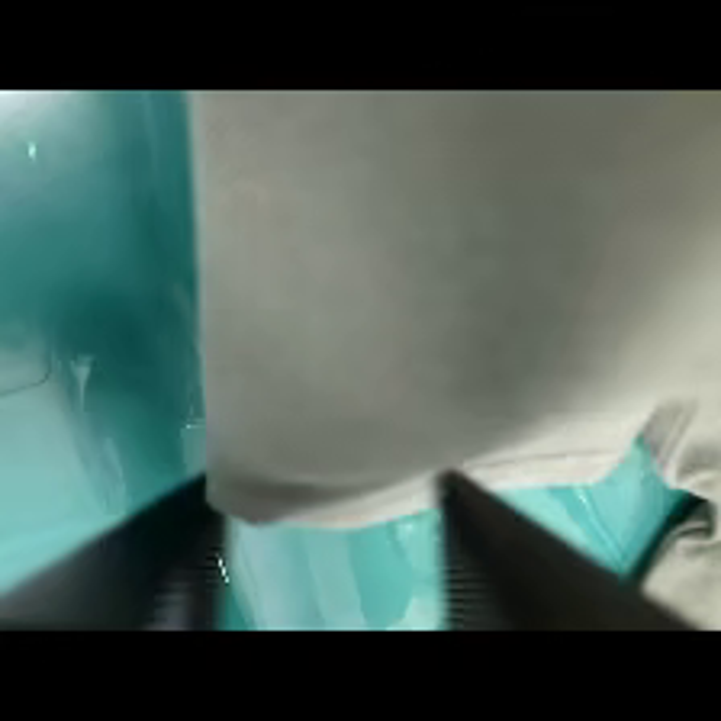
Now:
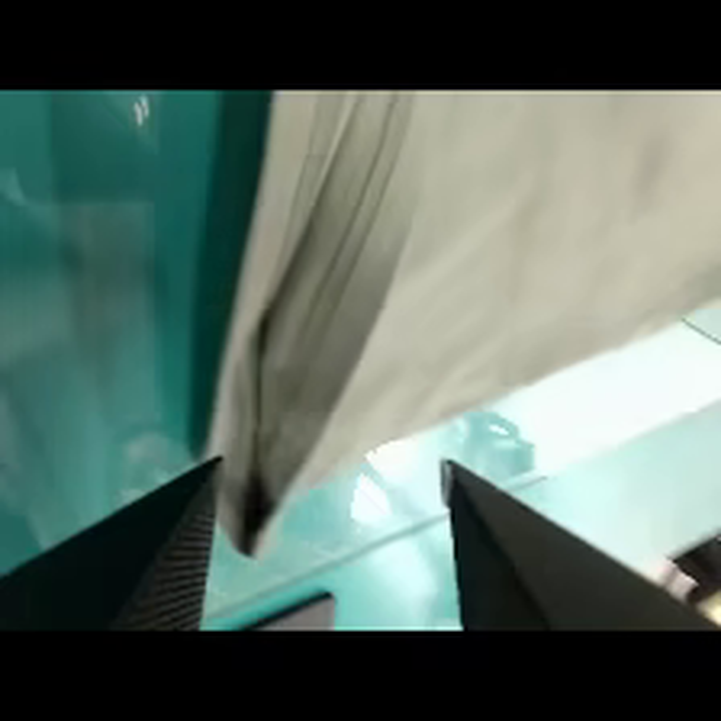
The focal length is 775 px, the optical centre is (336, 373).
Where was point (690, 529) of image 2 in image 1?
out of view
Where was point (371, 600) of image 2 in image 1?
out of view
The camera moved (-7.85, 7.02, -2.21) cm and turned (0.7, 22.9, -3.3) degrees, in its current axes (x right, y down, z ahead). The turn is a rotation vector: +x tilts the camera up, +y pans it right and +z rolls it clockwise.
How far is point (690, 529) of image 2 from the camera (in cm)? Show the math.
Match in image 1: out of view, so can't triangulate
Estimated depth: about 55.2 cm
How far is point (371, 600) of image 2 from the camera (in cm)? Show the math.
Match in image 1: out of view, so can't triangulate
Estimated depth: about 35.7 cm
